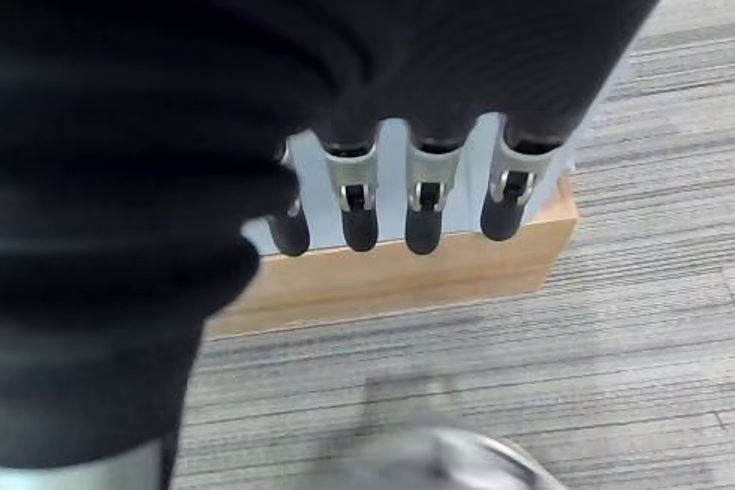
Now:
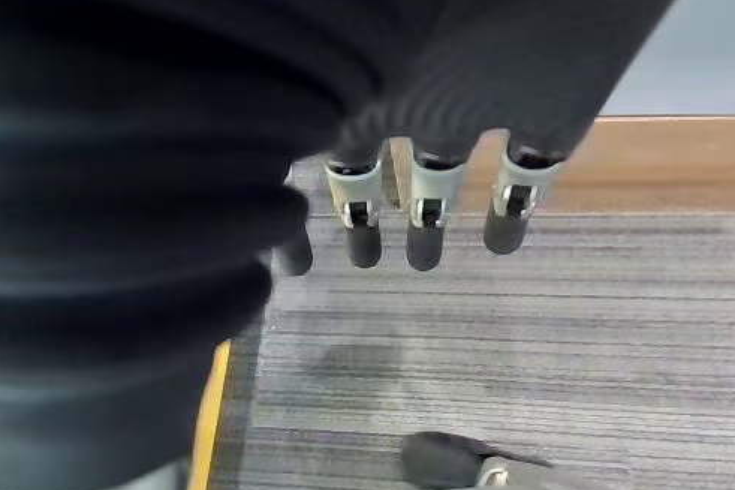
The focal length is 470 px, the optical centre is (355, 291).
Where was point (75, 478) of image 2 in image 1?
on the gripper
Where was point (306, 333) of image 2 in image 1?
hidden
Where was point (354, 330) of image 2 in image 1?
hidden
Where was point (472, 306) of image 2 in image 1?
[262, 425]
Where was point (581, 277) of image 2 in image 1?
[360, 382]
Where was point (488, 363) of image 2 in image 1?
[279, 484]
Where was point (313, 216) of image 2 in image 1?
hidden
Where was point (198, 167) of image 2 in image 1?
on the gripper
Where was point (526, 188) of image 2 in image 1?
on the gripper
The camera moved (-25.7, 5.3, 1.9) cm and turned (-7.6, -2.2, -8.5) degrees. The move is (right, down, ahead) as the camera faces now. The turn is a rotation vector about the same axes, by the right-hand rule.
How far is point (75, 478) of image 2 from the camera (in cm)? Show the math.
In image 1: it moves with the camera, so can't triangulate
Depth by eye ≈ 6.2 cm
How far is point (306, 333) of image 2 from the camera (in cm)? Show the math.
In image 1: hidden, so can't triangulate
Depth by eye ≈ 62.1 cm
